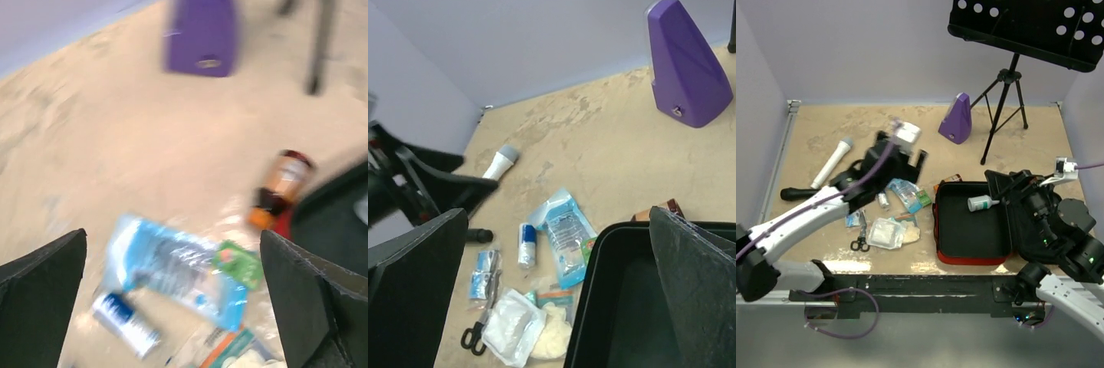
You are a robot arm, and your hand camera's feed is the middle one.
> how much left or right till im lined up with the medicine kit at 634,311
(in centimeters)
Something like 10.3 cm right.
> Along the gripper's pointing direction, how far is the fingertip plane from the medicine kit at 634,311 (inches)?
Roughly 2.1 in.
